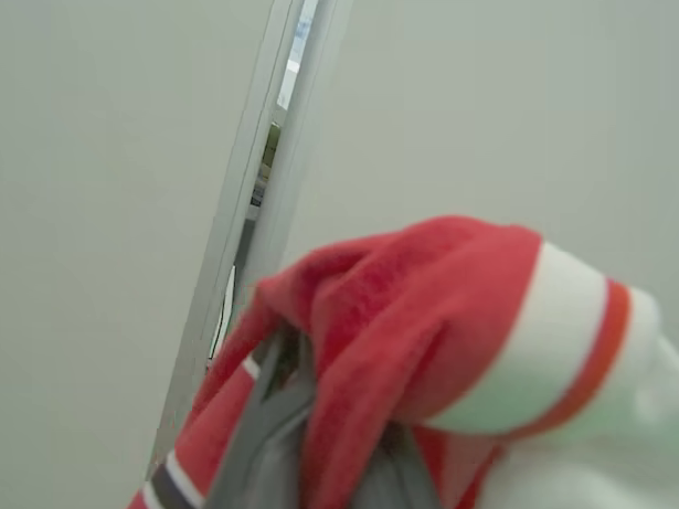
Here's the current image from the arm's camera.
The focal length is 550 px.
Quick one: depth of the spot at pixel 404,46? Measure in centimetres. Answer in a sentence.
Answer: The scene depth at the spot at pixel 404,46 is 59.9 centimetres.
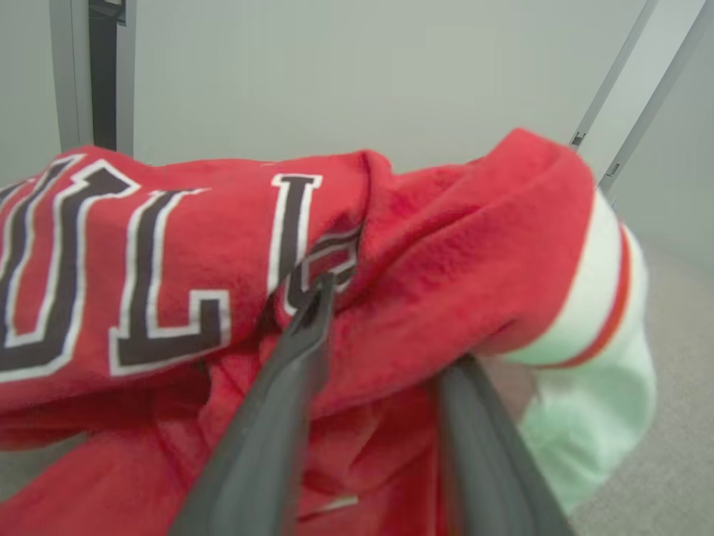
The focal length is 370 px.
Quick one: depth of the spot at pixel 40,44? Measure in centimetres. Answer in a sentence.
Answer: The scene depth at the spot at pixel 40,44 is 36.3 centimetres.
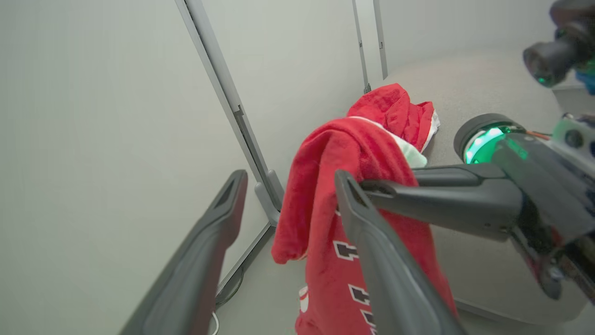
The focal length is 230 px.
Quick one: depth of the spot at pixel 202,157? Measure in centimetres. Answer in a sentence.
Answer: The scene depth at the spot at pixel 202,157 is 61.9 centimetres.
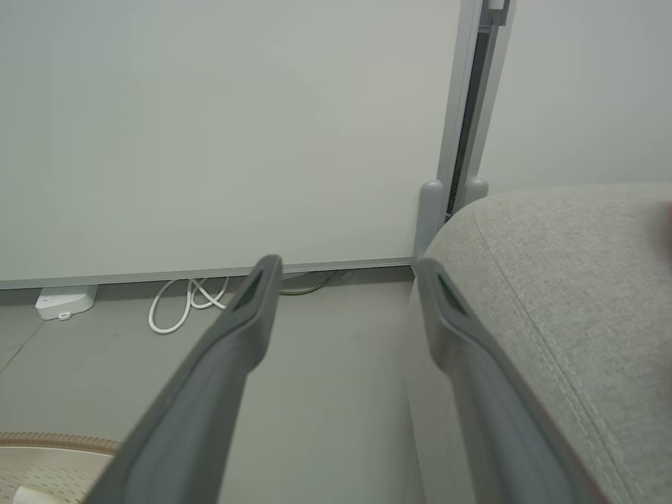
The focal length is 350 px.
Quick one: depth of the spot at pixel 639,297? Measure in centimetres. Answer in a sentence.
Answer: The scene depth at the spot at pixel 639,297 is 17.6 centimetres.
